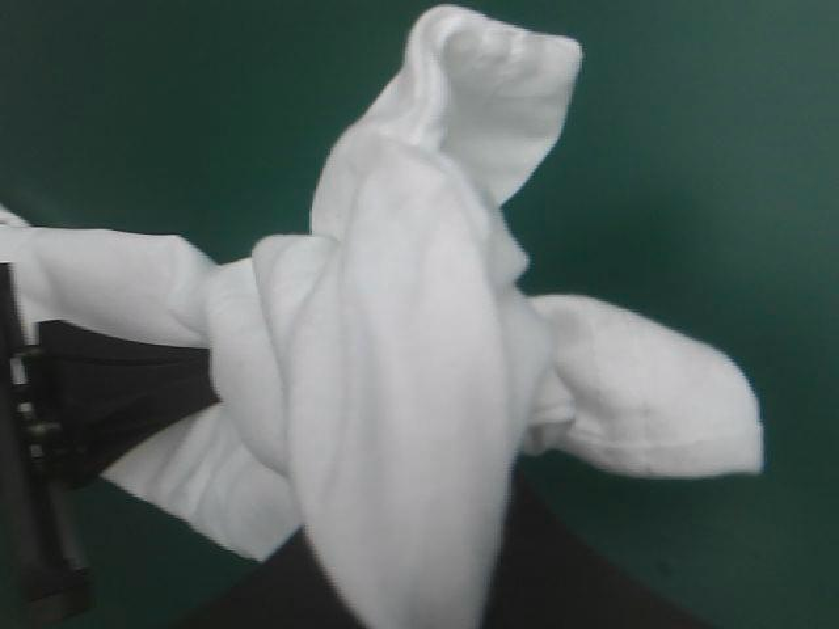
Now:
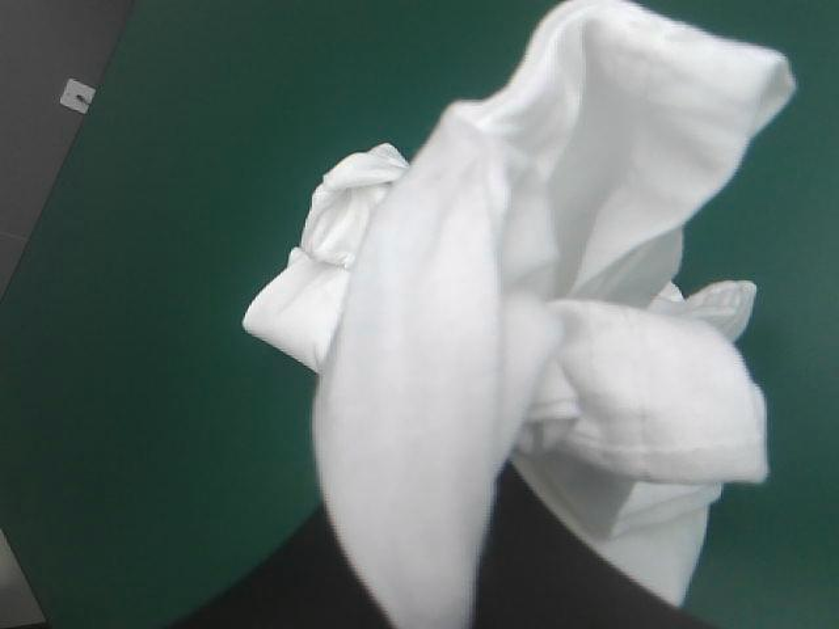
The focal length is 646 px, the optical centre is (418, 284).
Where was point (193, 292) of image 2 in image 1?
out of view
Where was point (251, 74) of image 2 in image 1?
out of view
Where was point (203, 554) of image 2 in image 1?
out of view
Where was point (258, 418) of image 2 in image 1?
out of view
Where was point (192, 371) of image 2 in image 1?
out of view
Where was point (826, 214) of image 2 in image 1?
[314, 126]
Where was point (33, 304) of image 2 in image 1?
out of view
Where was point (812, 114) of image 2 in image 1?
[281, 33]
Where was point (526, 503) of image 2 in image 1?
on the gripper
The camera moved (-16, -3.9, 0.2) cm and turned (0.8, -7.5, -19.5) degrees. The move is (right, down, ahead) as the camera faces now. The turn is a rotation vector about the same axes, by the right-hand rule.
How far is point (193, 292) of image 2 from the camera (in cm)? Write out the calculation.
In image 1: out of view, so can't triangulate
Depth ≈ 52.4 cm
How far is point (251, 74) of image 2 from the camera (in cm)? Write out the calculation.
In image 1: out of view, so can't triangulate
Depth ≈ 54.5 cm
